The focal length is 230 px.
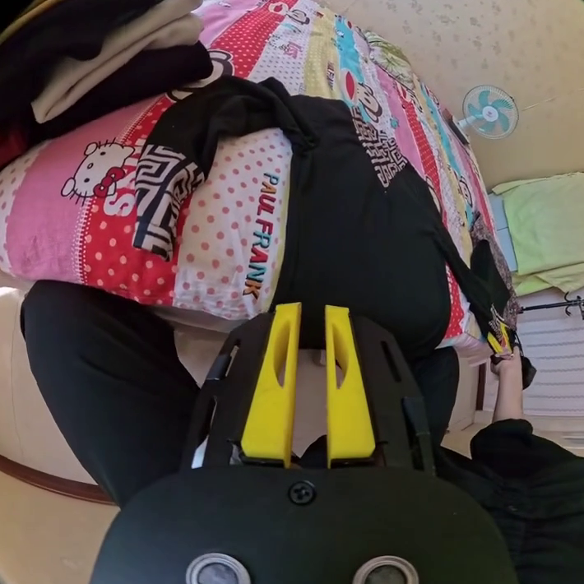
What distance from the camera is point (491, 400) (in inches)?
78.88

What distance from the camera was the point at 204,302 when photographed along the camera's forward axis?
0.306 meters

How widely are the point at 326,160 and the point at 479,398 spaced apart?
3.288 meters

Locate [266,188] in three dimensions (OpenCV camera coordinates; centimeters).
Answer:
(-4.0, -15.9, 34.0)

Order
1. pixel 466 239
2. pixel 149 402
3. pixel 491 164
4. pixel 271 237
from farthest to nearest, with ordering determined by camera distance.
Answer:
pixel 491 164
pixel 466 239
pixel 271 237
pixel 149 402

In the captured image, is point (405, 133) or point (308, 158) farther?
point (405, 133)

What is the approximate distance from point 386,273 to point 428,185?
475 mm

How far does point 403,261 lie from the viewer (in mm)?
493

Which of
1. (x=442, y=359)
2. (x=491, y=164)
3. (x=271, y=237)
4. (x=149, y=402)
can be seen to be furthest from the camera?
(x=491, y=164)

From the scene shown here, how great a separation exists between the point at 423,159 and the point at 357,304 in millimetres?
724

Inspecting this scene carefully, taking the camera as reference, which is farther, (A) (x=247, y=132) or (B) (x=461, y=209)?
(B) (x=461, y=209)

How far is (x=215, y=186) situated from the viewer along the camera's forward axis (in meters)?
0.297

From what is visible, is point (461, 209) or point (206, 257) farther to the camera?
point (461, 209)

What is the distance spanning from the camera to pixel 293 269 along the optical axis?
34.2cm

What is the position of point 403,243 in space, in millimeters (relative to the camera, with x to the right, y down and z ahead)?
(264, -120, 509)

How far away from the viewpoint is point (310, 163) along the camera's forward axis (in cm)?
38.6

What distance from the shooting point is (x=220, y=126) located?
288 mm

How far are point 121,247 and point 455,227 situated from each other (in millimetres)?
992

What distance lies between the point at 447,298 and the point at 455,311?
2.96 inches

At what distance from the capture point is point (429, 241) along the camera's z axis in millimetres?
584

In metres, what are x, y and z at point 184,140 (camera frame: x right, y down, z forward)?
(-0.141, -0.197, 0.250)

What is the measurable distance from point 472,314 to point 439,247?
0.960 ft

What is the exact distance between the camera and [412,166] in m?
0.634
